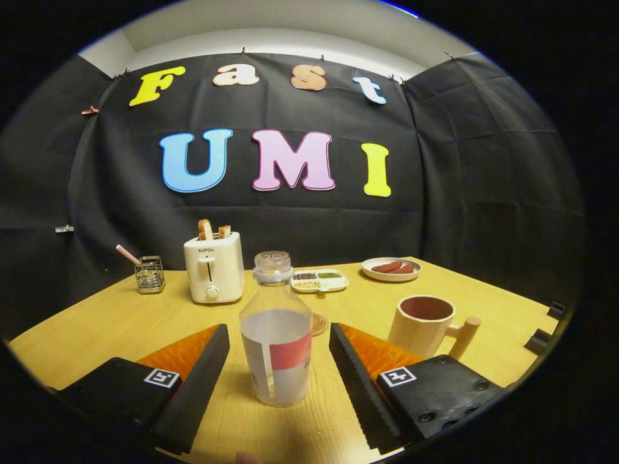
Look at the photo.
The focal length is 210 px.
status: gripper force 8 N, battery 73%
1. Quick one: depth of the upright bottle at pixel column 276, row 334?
13.5 centimeters.
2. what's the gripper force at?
8 N
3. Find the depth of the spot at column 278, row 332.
13.5 centimeters.
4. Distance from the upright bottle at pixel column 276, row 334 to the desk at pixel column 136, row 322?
36.5 centimeters.
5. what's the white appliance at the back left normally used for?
it's a toaster, so it's used for toasting slices of bread.
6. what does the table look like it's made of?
it looks like it's made of light-coloured wood.
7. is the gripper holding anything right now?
it doesn't look like it's holding anything; its jaws are open on either side of a bottle.
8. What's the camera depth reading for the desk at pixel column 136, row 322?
27.4 centimeters.
